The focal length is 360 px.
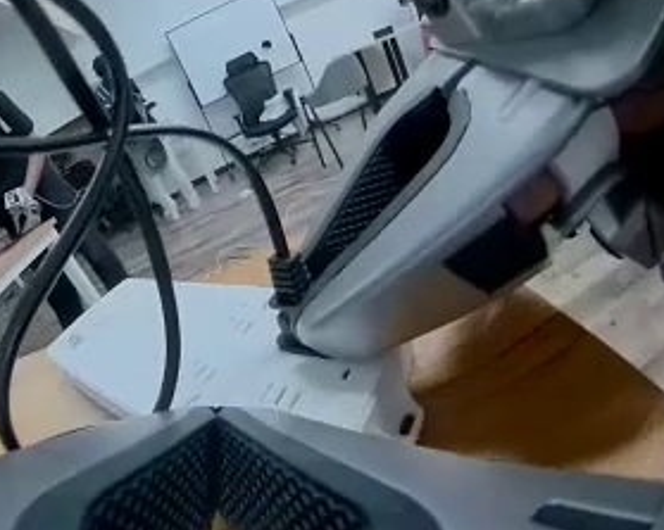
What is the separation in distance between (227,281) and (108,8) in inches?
154.59

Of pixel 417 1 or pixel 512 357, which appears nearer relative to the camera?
pixel 417 1

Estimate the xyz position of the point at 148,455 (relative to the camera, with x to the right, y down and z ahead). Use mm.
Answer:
(-41, 47, 73)

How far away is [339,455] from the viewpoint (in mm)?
81

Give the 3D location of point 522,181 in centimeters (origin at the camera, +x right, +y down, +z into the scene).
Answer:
(4.3, -1.7, 7.9)

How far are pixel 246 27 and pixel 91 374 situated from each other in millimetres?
3859

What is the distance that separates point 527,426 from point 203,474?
0.110 meters

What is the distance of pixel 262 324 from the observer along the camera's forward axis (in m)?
0.159

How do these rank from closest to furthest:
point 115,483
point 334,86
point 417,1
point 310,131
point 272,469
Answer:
point 115,483
point 272,469
point 417,1
point 334,86
point 310,131

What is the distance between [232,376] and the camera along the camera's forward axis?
137 millimetres

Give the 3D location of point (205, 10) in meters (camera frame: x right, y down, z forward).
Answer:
(-1.106, -2.527, 2.868)

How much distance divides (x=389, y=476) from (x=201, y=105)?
3845 mm

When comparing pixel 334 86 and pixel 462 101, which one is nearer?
pixel 462 101

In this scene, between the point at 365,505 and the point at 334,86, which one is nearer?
the point at 365,505

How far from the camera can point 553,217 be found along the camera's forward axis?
0.290 feet

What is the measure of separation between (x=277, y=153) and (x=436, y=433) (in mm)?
3815

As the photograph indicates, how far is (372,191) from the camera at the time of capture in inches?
5.58

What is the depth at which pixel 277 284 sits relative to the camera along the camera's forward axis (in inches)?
5.16

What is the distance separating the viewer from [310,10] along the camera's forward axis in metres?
3.234

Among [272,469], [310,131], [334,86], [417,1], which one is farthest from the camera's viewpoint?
[310,131]

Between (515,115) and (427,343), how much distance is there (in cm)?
11.3

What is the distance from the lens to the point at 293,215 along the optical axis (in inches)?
94.53

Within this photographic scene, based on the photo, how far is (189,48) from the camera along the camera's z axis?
9.742ft
